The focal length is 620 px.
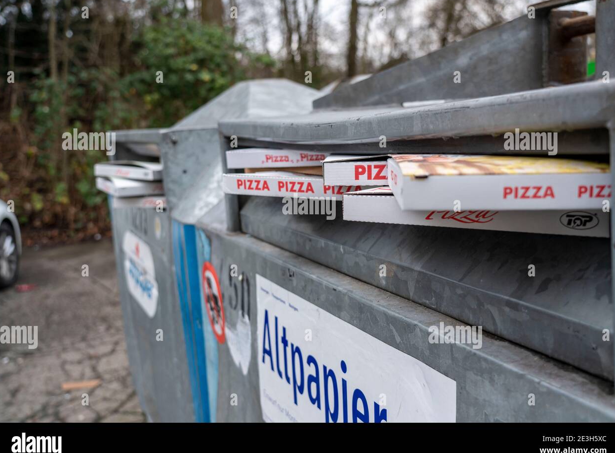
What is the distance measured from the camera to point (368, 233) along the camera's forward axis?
1.42 metres

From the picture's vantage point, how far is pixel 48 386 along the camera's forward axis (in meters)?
4.37

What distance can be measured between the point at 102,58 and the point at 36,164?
2039mm

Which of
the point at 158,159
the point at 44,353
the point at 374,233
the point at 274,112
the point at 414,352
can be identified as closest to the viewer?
the point at 414,352

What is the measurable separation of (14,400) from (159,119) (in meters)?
5.84

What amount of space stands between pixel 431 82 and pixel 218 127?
0.75 meters

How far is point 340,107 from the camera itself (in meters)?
2.39

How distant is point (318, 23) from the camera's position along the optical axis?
12546 millimetres

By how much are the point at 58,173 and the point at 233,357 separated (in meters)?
8.63

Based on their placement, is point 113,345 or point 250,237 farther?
point 113,345

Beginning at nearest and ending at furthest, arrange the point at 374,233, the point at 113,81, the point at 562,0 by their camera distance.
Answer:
the point at 374,233, the point at 562,0, the point at 113,81

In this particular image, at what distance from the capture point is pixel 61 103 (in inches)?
379

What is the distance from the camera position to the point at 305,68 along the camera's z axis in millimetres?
12448

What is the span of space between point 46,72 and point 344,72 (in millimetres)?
6110

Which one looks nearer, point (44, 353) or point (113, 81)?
point (44, 353)

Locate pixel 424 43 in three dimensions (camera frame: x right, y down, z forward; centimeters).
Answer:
(228, -356, 1208)

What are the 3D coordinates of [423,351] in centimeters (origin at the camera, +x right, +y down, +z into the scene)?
(21, 22, 111)

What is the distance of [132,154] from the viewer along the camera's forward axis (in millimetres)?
3739

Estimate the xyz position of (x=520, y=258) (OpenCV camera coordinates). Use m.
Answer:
(0.35, 0.05, 1.02)

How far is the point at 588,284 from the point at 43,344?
5.06m

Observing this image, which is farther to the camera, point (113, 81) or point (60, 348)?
point (113, 81)

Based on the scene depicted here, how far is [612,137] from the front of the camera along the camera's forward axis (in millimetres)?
750

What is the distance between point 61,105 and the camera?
31.6ft
